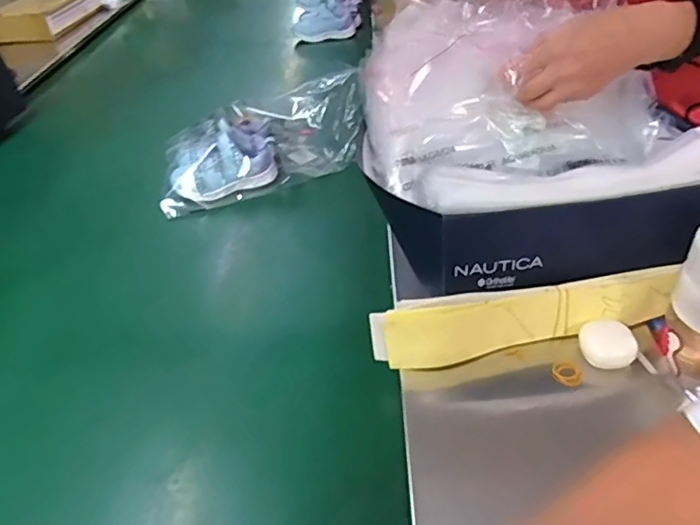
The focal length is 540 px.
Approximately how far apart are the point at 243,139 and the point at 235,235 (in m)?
0.146

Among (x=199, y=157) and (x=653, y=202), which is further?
(x=199, y=157)

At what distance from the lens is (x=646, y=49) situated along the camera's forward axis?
54.9 centimetres

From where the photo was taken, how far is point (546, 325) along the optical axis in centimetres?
51.4

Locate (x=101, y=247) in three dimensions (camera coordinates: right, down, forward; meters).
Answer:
(-0.353, -0.022, 0.771)

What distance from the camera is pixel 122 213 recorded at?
31.96 inches

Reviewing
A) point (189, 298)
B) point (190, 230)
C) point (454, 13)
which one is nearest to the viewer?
point (454, 13)

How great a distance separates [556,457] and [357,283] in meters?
0.383

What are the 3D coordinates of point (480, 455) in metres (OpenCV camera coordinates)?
(0.186, 0.274, 0.768)

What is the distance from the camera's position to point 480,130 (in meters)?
0.622

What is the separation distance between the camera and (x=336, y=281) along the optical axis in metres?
0.658

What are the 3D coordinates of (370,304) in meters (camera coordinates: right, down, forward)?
(0.023, 0.047, 0.602)

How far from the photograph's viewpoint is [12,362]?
661 millimetres

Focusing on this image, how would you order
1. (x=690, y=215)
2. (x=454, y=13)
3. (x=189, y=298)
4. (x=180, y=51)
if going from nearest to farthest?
(x=690, y=215) → (x=454, y=13) → (x=189, y=298) → (x=180, y=51)

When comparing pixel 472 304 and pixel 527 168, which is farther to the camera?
pixel 527 168

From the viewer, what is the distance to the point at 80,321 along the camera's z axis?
698mm

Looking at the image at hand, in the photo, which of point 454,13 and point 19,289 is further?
point 19,289

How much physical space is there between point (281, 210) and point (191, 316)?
206 millimetres

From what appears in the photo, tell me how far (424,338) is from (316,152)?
48.0 cm

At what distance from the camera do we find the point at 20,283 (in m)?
0.729

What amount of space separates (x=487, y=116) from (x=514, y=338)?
10.40 inches

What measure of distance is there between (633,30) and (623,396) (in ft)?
1.298

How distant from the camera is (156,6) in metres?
1.796
